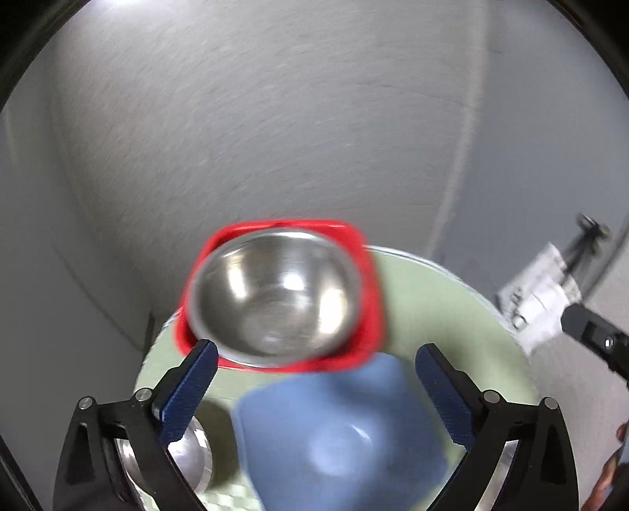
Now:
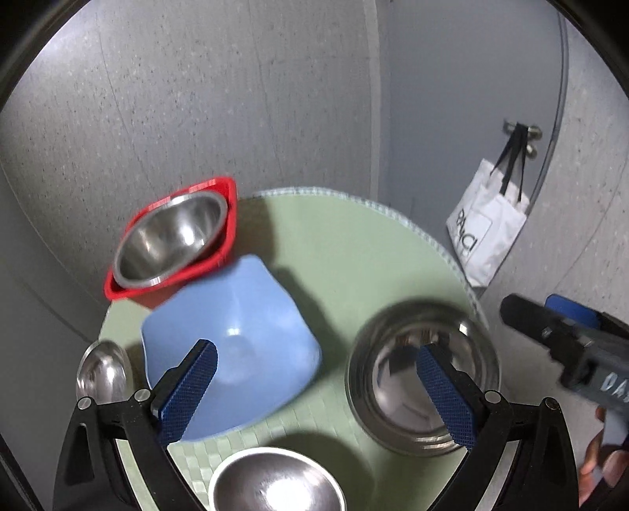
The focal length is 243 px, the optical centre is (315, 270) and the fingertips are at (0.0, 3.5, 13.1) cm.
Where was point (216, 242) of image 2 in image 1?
[356, 335]
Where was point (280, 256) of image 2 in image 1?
[398, 342]
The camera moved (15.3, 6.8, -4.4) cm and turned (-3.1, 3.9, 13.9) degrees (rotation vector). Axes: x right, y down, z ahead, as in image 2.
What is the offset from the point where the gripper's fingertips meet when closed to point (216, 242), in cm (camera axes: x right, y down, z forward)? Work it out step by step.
Same point in image 1: (356, 335)
Lens distortion: small
With the camera's turn undone = (356, 335) rotated by (3.1, -3.9, -13.9) degrees = (351, 311)
Parallax in x = 351 - 216 = 135 px
Pixels from centre = 351 - 315 = 36 px
Depth = (focal length · move right - pixels from centre · move ahead) / parallax = (243 · 15.3 - 36 · (-4.4)) / 135 = (3717.9 - (-158.4)) / 135 = 3876.3 / 135 = 28.7 cm
Right of the camera ≈ -12.4 cm
Down from the camera ≈ -3.5 cm
Offset = (right, down, depth) - fingertips = (-12.4, -3.5, 28.7) - (0.0, 3.5, 13.1) = (-12.4, -7.0, 15.6) cm
Is that point where the fingertips would close? no
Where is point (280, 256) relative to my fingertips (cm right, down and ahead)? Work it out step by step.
Same point in image 1: (398, 342)
Lens distortion: small
With the camera's turn undone = (398, 342) rotated by (3.1, -3.9, -13.9) degrees = (392, 307)
Parallax in x = 392 - 280 = 112 px
Pixels from centre = 392 - 315 = 77 px
Depth = (focal length · move right - pixels from centre · move ahead) / parallax = (243 · 15.3 - 77 · (-4.4)) / 112 = (3717.9 - (-338.8)) / 112 = 4056.7 / 112 = 36.2 cm
Right of the camera = (x - centre x) · depth / focal length = (280 - 315) · 36.2 / 243 = -5.2 cm
Down from the camera = (y - centre y) · depth / focal length = (256 - 270) · 36.2 / 243 = -2.1 cm
Offset = (right, down, depth) - fingertips = (-5.2, -2.1, 36.2) - (0.0, 3.5, 13.1) = (-5.2, -5.6, 23.1) cm
Is that point where the fingertips would close? no
